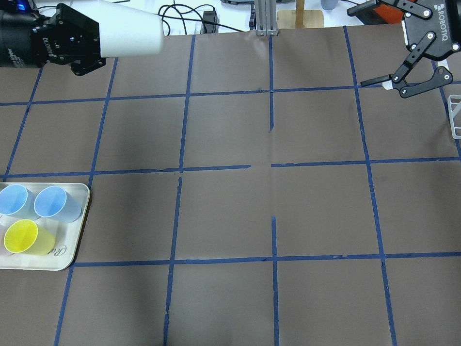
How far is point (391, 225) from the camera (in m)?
0.800
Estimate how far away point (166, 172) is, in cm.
89.4
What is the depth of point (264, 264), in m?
0.777
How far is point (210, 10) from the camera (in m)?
1.217
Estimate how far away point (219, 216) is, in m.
0.834
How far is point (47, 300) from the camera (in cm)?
77.2
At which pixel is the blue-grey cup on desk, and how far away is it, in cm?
(327, 3), 118.9 cm
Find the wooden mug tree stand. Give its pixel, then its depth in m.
(300, 18), 1.169 m
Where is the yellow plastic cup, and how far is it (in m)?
(23, 236), 0.806 m
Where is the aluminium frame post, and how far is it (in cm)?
(265, 7), 97.1 cm
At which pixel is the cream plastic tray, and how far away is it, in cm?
(29, 226), 79.9 cm
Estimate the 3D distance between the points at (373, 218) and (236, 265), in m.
0.344
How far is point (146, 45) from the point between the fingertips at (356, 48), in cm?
29.6
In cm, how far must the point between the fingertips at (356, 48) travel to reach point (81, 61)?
41.6
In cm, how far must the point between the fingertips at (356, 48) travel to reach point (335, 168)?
45.6
